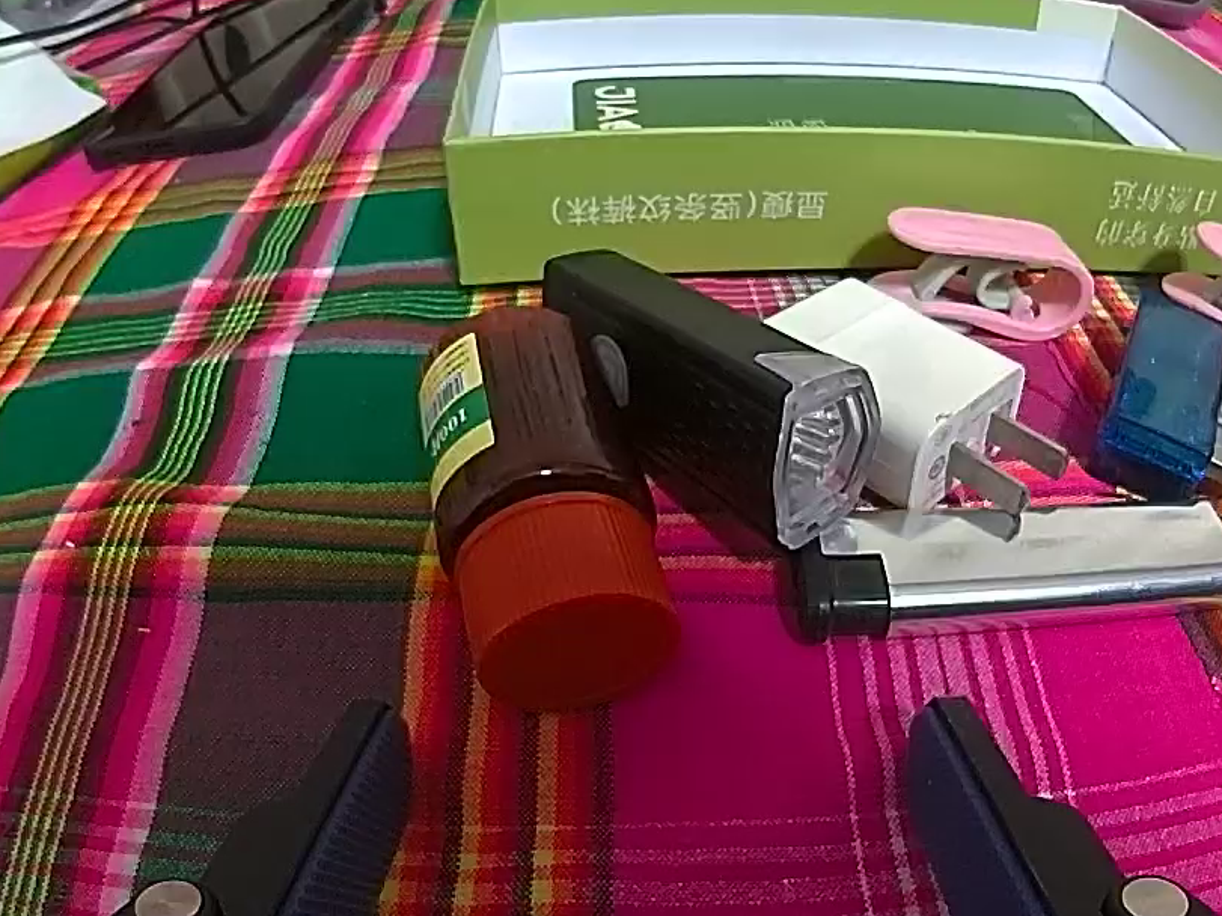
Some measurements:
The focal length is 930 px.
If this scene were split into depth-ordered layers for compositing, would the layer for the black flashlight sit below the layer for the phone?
no

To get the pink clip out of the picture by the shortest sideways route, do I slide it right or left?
right

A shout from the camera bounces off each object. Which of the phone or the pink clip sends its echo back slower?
the phone

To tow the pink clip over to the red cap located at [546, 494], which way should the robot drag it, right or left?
left

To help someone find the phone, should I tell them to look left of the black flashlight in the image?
yes

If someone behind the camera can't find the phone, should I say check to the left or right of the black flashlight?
left

